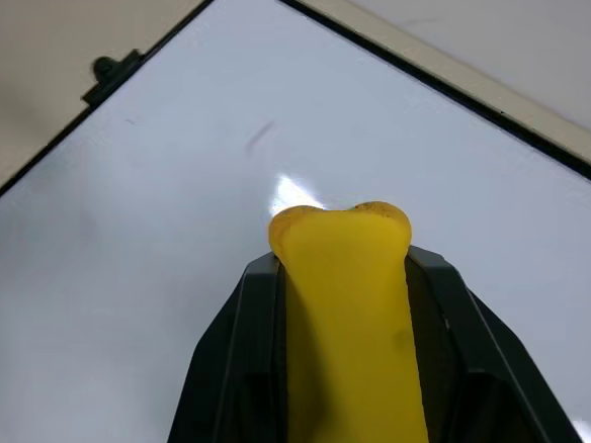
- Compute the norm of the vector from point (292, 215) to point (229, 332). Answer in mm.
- 32mm
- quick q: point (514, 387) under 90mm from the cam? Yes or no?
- yes
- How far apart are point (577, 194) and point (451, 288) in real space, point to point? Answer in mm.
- 71mm
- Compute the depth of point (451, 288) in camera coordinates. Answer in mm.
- 79mm
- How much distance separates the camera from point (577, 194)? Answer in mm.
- 119mm
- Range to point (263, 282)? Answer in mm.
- 82mm
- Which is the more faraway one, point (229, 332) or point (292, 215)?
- point (292, 215)
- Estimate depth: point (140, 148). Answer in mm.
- 156mm
